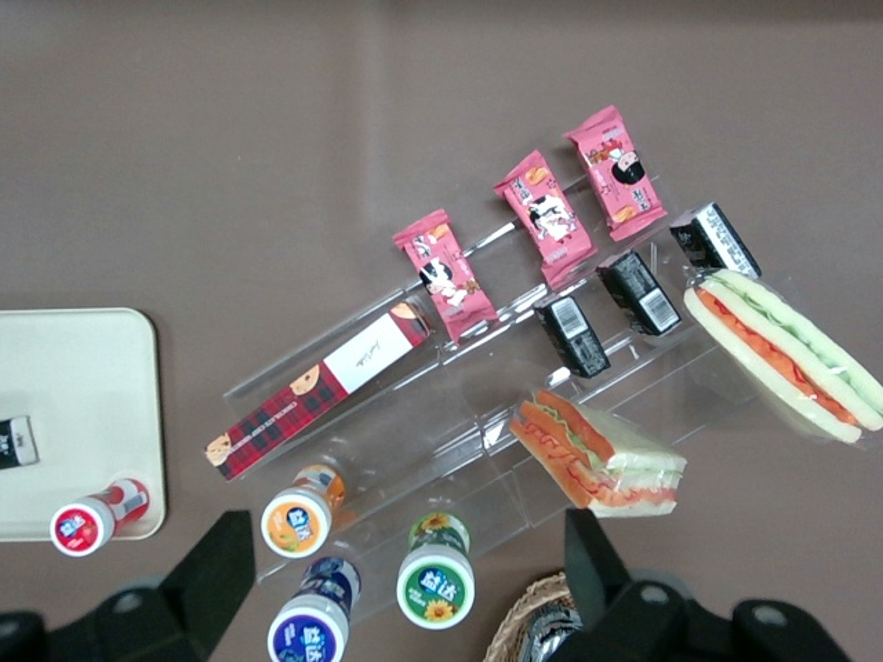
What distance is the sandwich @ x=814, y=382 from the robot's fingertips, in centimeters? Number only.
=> 33.4
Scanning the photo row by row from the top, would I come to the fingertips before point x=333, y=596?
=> yes
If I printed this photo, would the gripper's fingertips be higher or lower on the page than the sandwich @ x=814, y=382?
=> lower
